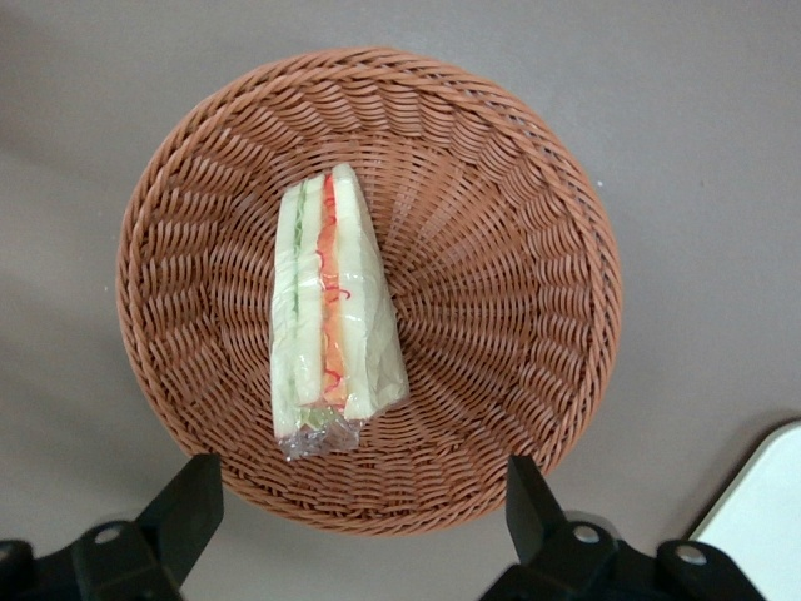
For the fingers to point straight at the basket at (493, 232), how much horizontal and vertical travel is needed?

Jog 6.9 cm right and 7.5 cm up.

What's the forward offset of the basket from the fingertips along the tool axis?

Something like 15.2 cm.

